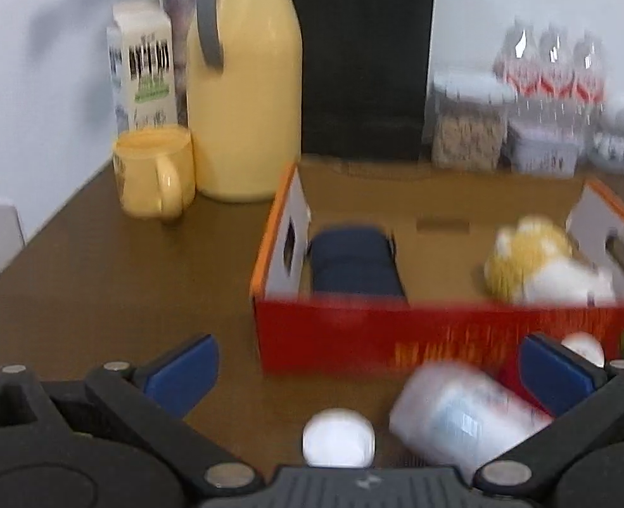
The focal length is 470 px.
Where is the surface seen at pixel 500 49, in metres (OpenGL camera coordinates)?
(0.297, 0.326, -0.663)

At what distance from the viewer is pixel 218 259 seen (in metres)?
0.444

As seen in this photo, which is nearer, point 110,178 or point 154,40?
point 154,40

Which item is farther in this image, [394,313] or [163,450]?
[394,313]

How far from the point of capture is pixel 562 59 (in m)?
0.638

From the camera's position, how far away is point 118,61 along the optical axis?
0.544 m

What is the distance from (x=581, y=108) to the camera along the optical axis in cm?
64.8

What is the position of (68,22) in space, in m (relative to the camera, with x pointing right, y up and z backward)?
(-0.443, 0.390, -0.681)

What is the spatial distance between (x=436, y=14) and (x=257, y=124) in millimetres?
363

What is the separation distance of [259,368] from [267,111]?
0.299 meters

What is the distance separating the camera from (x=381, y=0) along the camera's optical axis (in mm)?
547

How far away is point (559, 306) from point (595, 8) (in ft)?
2.072

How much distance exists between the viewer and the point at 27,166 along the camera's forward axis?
2.724ft

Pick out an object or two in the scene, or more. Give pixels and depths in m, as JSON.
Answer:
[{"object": "bottle", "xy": [462, 415], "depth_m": 0.214}]

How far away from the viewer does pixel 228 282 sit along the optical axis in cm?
41.2

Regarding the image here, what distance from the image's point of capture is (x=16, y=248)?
0.926 metres

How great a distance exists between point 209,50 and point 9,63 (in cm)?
58.1

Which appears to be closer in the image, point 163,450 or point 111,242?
point 163,450
